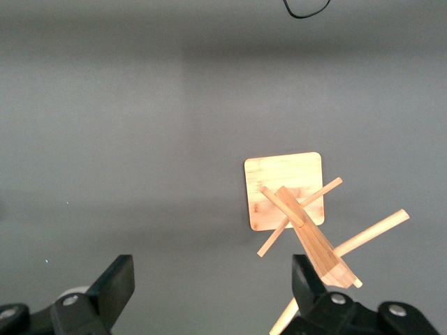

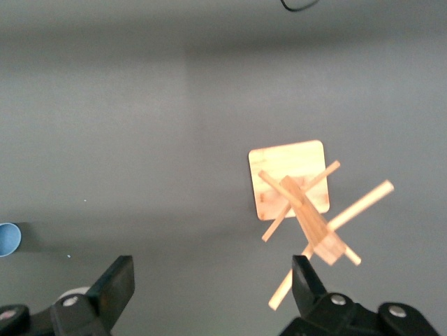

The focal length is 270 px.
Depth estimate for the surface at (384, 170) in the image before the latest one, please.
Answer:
578 mm
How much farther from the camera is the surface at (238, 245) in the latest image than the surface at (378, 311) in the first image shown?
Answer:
539 mm
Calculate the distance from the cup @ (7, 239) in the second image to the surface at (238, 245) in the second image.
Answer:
571 mm
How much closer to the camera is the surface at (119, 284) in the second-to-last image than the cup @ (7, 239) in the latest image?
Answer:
534 mm
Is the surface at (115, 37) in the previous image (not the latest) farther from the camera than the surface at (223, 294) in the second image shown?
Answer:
No
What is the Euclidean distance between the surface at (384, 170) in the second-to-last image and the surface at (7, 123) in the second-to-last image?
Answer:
834 mm
